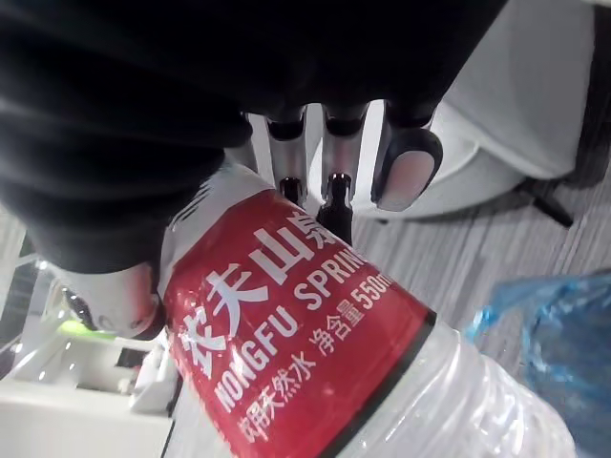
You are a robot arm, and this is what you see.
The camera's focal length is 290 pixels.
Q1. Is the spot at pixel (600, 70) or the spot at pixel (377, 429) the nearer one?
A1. spot at pixel (377, 429)

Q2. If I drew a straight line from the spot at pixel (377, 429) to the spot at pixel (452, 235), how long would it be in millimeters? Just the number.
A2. 890

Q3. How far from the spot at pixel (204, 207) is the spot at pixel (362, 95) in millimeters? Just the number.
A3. 52

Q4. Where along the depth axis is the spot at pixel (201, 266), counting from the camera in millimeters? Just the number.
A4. 78

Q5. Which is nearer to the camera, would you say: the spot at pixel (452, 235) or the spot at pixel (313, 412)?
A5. spot at pixel (313, 412)

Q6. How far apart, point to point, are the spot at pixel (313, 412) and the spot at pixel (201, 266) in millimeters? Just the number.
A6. 45

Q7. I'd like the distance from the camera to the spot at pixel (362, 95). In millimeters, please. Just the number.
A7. 77

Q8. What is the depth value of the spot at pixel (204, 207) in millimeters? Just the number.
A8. 81

